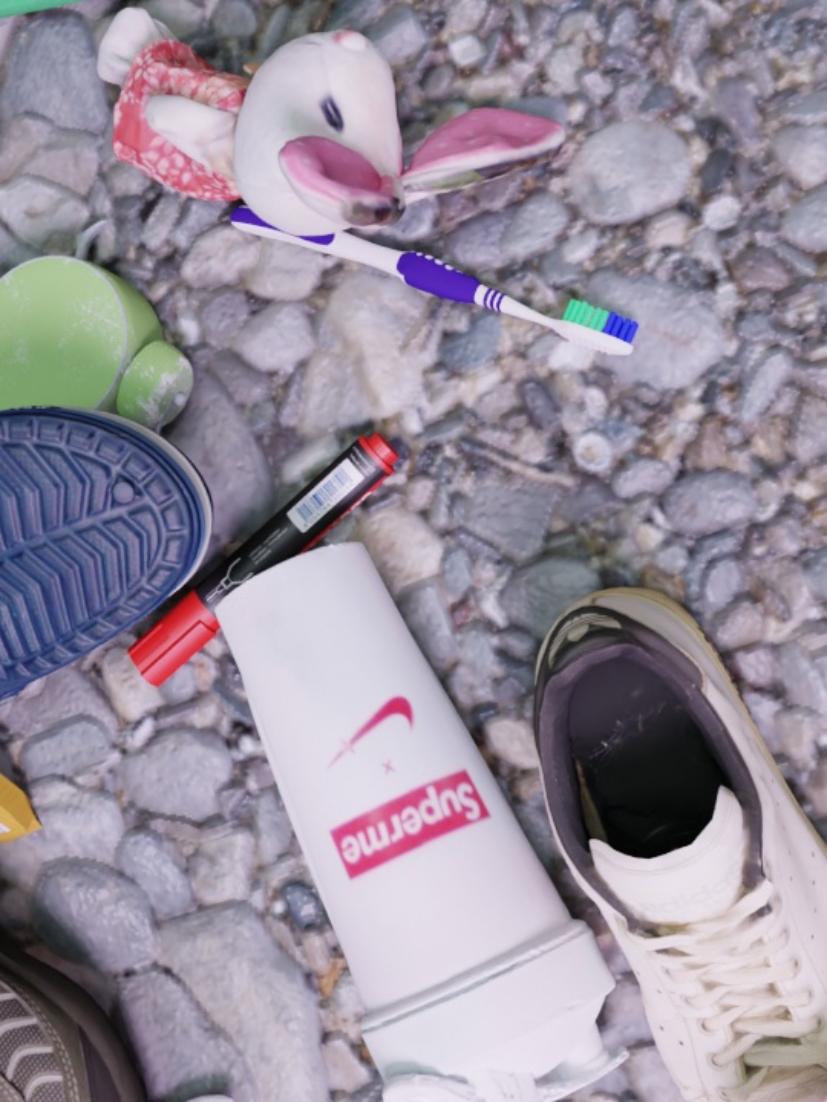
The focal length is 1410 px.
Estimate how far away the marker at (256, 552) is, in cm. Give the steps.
Opposite edges: (137, 671), (392, 441)
Physical size across the view ≈ 14.7 cm
Size in pixels = √((392 − 137)² + (671 − 441)²) = 343 px
Depth = focal length × physical size ÷ size in pixels = 1410 × 14.7 ÷ 343 = 60.4 cm
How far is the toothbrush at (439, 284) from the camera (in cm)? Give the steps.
Opposite edges: (234, 208), (632, 339)
Physical size across the view ≈ 17.6 cm
Size in pixels = √((632 − 234)² + (339 − 208)²) = 419 px
Depth = focal length × physical size ÷ size in pixels = 1410 × 17.6 ÷ 419 = 59.2 cm
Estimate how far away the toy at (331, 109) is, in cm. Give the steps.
Opposite edges: (104, 80), (564, 127)
Physical size across the view ≈ 18.8 cm
Size in pixels = √((564 − 104)² + (127 − 80)²) = 462 px
Depth = focal length × physical size ÷ size in pixels = 1410 × 18.8 ÷ 462 = 57.4 cm
